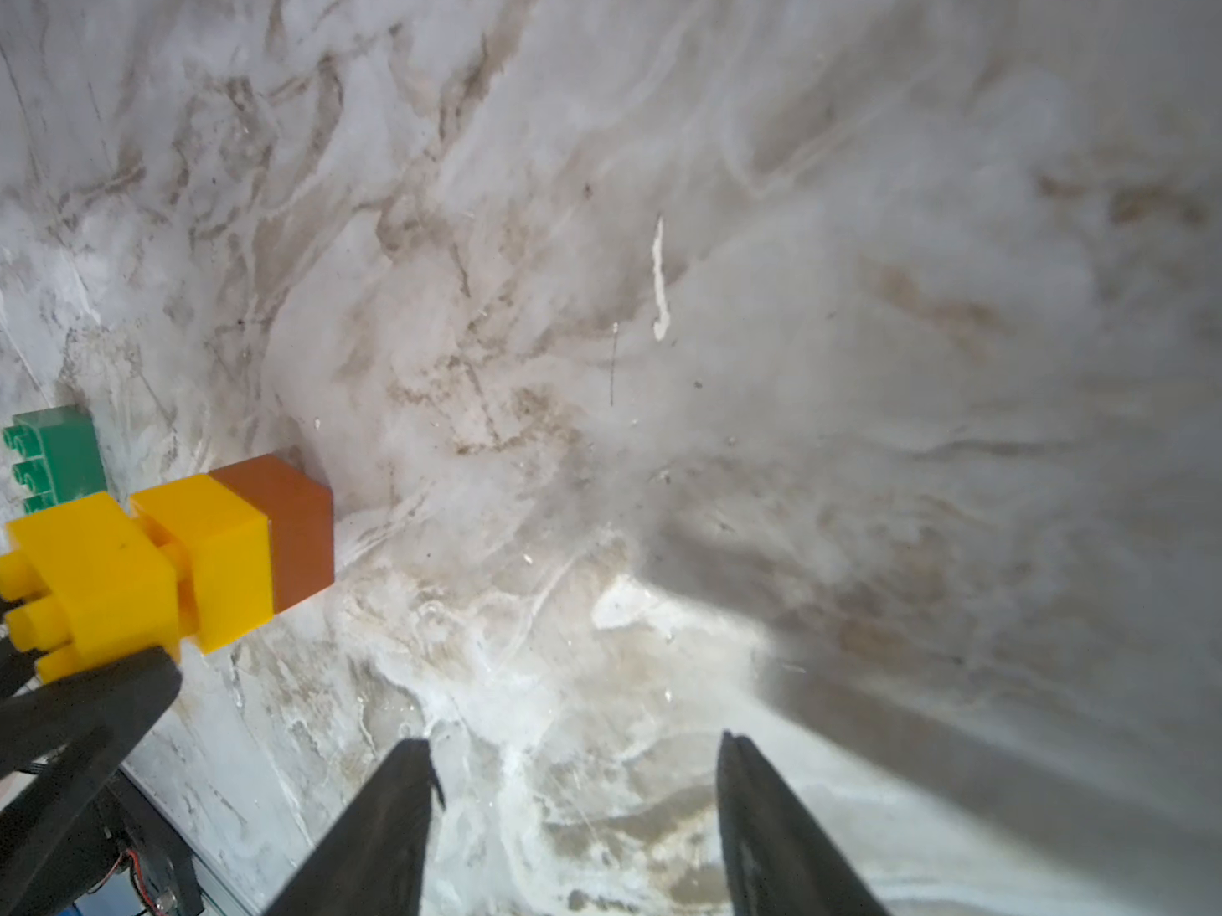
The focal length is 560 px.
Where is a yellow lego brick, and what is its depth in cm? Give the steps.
Position in the image: (206, 527)
Endpoints: (185, 479), (249, 630)
Size in the image = sqrt((249 - 185)^2 + (630 - 479)^2) = 164 px
Actual size ≈ 4.2 cm
Distance = focal length * actual size / size in the image = 560 * 4.2 / 164 = 14.3 cm
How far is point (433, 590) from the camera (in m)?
0.150
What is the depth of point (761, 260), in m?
0.087
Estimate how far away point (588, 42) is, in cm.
9.3
